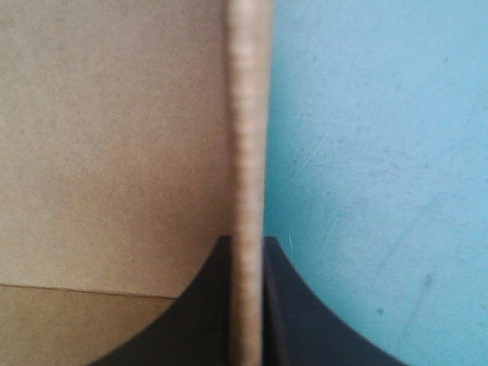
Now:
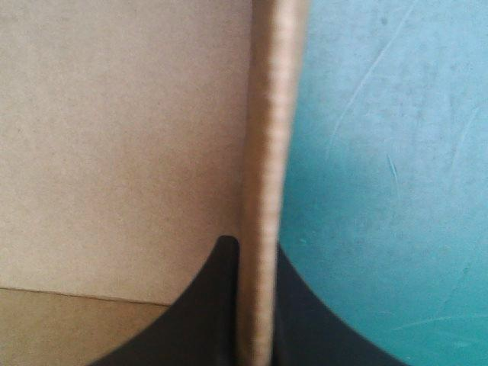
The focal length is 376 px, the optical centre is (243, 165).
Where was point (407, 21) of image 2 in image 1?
[305, 165]
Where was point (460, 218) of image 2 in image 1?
[326, 281]
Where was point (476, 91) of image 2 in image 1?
[339, 208]
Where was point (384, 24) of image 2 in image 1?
[294, 163]
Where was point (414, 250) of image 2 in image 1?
hidden
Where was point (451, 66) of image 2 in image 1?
[326, 192]
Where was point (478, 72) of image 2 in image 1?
[340, 198]
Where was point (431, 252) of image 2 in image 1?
hidden
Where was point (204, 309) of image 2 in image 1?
on the gripper
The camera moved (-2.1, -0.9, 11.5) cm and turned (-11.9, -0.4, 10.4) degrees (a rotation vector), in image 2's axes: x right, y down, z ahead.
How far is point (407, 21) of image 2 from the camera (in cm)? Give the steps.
Same point in image 1: (305, 165)
Lens distortion: small
Corrected for the turn = (305, 165) rotated by (11.9, 0.4, -10.4) degrees = (301, 74)
Parallax in x = 301 − 407 = -106 px
Pixels from centre = 301 − 243 = 58 px
Depth = (focal length × move right − pixels from centre × move ahead) ÷ parallax = (376 × (-2.1) − 58 × 11.5) ÷ (-106) = (-789.6 − 667) ÷ (-106) = -1456.6 ÷ (-106) = 13.7 cm
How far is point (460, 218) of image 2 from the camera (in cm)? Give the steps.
Same point in image 1: (326, 281)
Lens distortion: small
Corrected for the turn = (326, 281) rotated by (11.9, 0.4, -10.4) degrees = (338, 184)
Parallax in x = 338 − 460 = -122 px
Pixels from centre = 338 − 243 = 95 px
Depth = (focal length × move right − pixels from centre × move ahead) ÷ parallax = (376 × (-2.1) − 95 × 11.5) ÷ (-122) = (-789.6 − 1092.5) ÷ (-122) = -1882.1 ÷ (-122) = 15.4 cm
